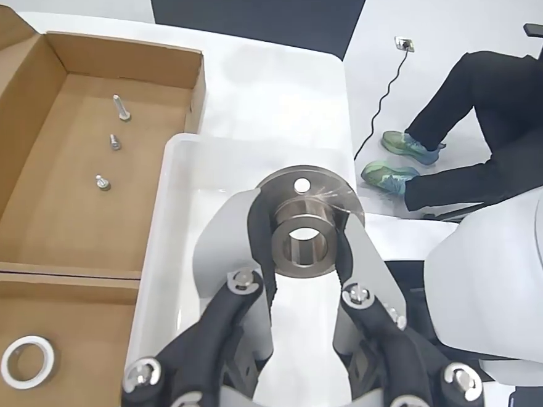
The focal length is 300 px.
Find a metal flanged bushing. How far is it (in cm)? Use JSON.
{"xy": [309, 204], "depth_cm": 13.0}
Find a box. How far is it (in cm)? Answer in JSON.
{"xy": [22, 246], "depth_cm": 31.8}
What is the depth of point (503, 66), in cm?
94.0
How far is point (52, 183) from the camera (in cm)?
35.2
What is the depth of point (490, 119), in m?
1.02
